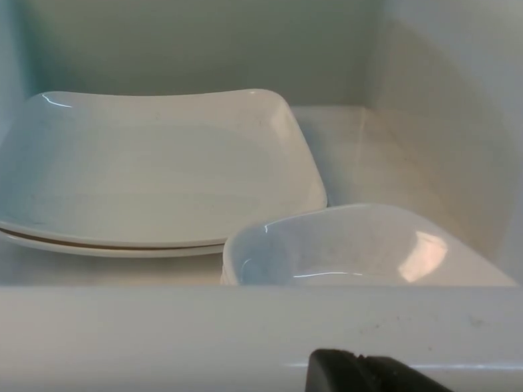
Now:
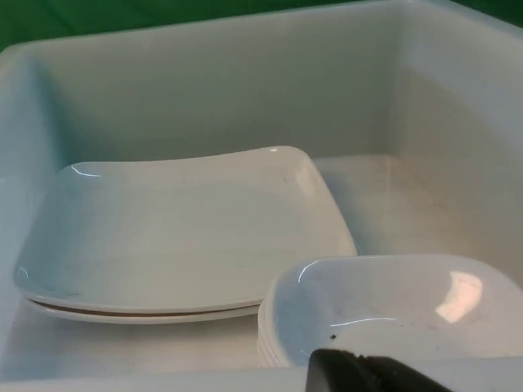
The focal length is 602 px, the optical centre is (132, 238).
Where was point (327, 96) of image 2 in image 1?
[309, 41]
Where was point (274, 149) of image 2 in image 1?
[253, 92]
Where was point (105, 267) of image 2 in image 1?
[71, 199]
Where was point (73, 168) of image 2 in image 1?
[44, 97]
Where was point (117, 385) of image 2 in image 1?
[79, 294]
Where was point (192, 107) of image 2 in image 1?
[170, 42]
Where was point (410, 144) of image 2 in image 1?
[387, 97]
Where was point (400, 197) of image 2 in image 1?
[372, 149]
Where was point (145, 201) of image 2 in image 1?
[117, 136]
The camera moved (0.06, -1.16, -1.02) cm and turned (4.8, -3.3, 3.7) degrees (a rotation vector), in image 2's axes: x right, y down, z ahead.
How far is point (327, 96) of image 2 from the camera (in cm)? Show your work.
Same point in image 1: (309, 41)
Lens distortion: small
With the camera's turn undone = (309, 41) rotated by (-4.8, 3.3, -3.7) degrees = (331, 81)
Shift in y = 81 - 96 = -15 px
Pixels from centre = 81 - 238 = -157 px
Depth = (focal length * move down - pixels from centre * move ahead) / shift = (602 * (-1.16) - (-157) * (-1.02)) / (-15) = (-698.32 - 160.14) / (-15) = -858.46 / (-15) = 57.2 cm
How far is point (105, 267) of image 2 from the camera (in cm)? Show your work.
Same point in image 1: (71, 199)
Lens distortion: small
With the camera's turn undone = (71, 199) rotated by (-4.8, 3.3, -3.7) degrees = (105, 252)
Shift in y = 252 - 267 = -15 px
Pixels from centre = 252 - 238 = 14 px
Depth = (focal length * move down - pixels from centre * move ahead) / shift = (602 * (-1.16) - 14 * (-1.02)) / (-15) = (-698.32 - (-14.28)) / (-15) = -684.04 / (-15) = 45.6 cm
